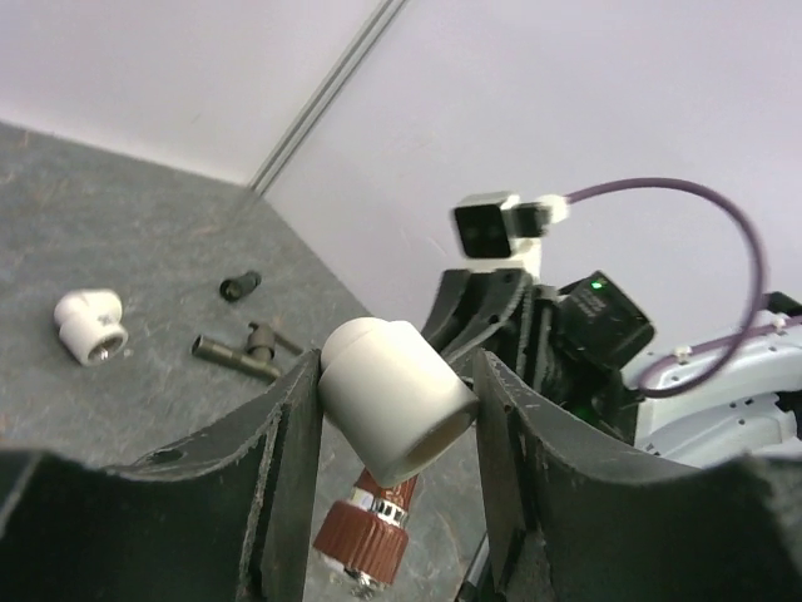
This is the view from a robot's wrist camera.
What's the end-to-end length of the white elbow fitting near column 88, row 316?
about 5.9 centimeters

